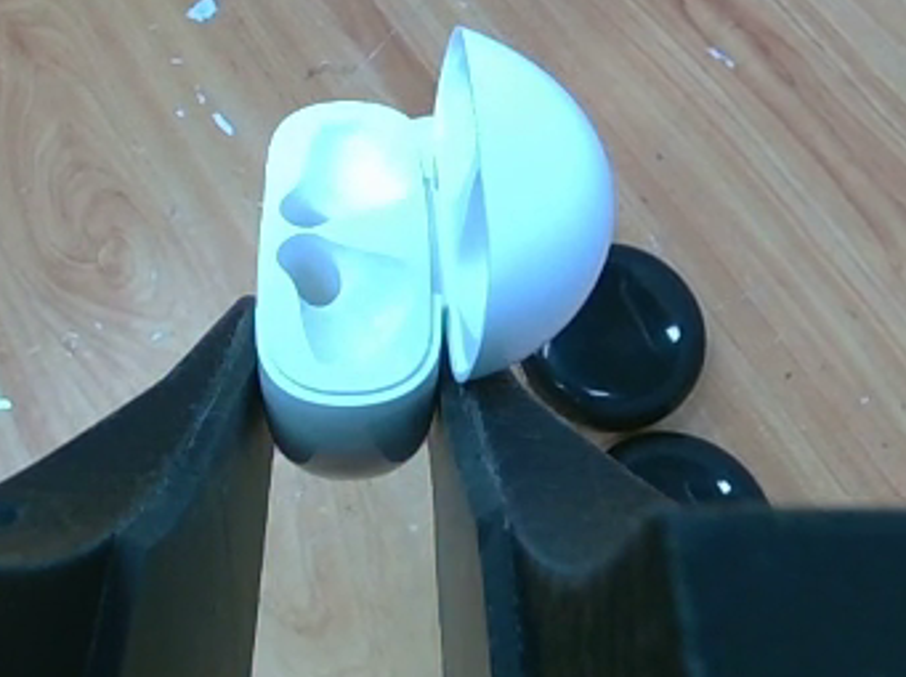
> If this photo were printed on thin paper and viewed from the back against a light, which side would the black disc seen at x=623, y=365 be on, left or right?
left
> If this photo were flipped top-to-bottom, on which side would the black disc appear, left or right?
right
